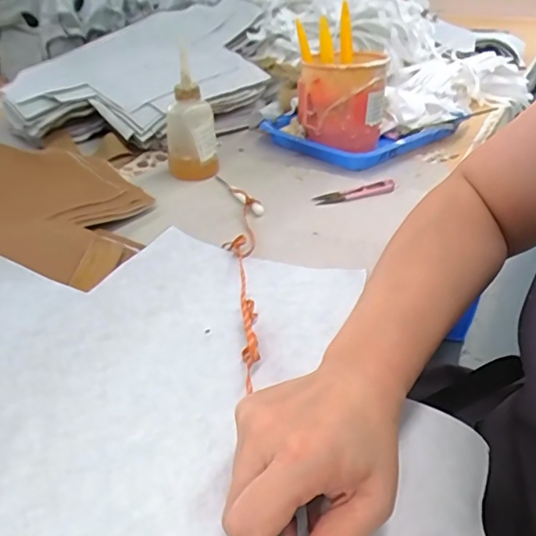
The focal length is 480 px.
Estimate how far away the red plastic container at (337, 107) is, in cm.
68.8
